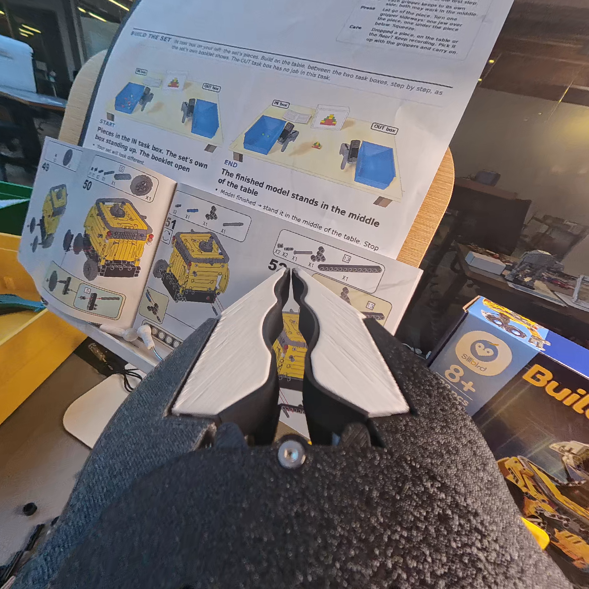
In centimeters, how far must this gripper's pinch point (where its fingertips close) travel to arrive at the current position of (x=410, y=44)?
16.2

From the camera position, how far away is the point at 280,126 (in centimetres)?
17.0

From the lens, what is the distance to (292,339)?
16.4 centimetres

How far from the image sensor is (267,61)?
17.6 cm

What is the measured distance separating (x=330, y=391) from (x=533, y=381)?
0.259 meters

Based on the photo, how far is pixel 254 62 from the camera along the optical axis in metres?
0.179

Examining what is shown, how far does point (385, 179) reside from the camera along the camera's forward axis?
0.493 ft

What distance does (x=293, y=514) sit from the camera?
0.143 ft

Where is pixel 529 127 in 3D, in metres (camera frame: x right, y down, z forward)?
(2.381, -1.693, 2.509)

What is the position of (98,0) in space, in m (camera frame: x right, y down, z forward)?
(-3.081, -4.638, 3.894)

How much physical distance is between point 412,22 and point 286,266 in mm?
178

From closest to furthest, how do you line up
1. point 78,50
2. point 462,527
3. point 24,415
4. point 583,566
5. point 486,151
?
point 462,527
point 583,566
point 24,415
point 486,151
point 78,50

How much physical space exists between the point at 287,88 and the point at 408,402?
20.4 cm

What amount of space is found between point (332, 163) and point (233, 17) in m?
0.151

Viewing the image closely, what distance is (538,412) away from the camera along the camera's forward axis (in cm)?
22.2

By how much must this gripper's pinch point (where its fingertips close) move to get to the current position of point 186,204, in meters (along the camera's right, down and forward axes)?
(-0.081, -0.053, 0.032)

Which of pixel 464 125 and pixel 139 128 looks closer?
pixel 139 128

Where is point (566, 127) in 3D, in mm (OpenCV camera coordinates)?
(2635, -1621, 2394)

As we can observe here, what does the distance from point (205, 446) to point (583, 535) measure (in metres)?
0.364

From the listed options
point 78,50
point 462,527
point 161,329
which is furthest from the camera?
point 78,50

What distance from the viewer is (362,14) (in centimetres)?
16.9

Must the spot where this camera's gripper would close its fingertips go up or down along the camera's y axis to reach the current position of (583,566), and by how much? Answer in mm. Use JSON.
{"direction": "down", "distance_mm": 260}

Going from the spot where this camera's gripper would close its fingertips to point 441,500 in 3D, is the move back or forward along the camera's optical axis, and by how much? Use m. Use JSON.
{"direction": "back", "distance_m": 0.108}

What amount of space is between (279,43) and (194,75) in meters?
0.069

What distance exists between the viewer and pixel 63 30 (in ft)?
13.365

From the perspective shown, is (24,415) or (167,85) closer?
(167,85)

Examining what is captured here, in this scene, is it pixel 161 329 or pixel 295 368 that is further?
pixel 161 329
